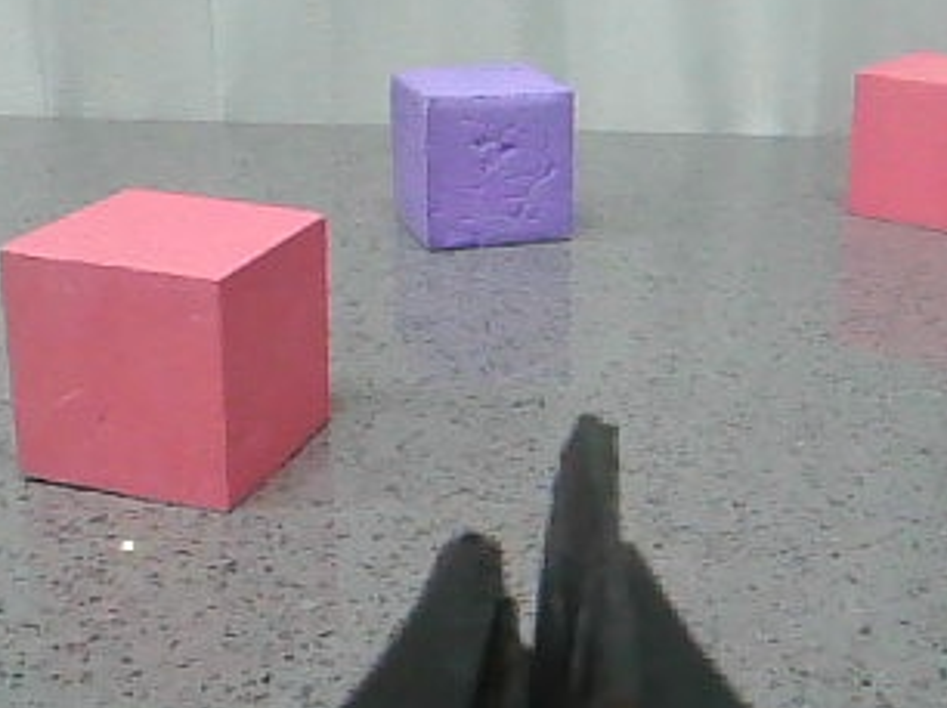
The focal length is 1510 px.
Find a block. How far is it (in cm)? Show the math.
Position in the image: (165, 316)
Endpoints: (12, 352), (327, 346)
Size in pixels = √((327 − 12)² + (352 − 346)²) = 315 px
True size ≈ 8.1 cm
Distance from the camera = focal length × true size ÷ size in pixels = 1510 × 8.1 ÷ 315 = 38.8 cm
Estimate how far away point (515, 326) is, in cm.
50.5
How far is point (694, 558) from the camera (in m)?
0.35
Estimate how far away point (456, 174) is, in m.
0.58
